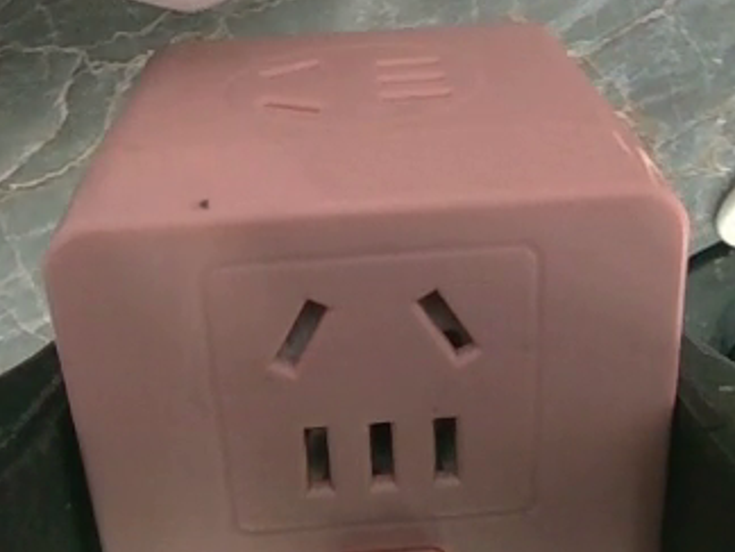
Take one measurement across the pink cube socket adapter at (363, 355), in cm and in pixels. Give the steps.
Physical size ≈ 5.8 cm
Opposite edges: (67, 378), (678, 331)
Apparent size = √((678 − 67)² + (378 − 331)²) = 613 px
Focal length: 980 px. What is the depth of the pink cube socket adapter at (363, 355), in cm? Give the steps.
Distance from the camera = focal length × physical size ÷ apparent size = 980 × 5.8 ÷ 613 = 9.3 cm
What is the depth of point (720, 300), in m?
0.348
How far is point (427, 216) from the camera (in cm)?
8.8
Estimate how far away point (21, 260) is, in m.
0.168
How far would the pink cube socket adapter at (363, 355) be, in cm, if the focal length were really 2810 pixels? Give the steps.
Distance from the camera = focal length × physical size ÷ apparent size = 2810 × 5.8 ÷ 613 = 26.6 cm
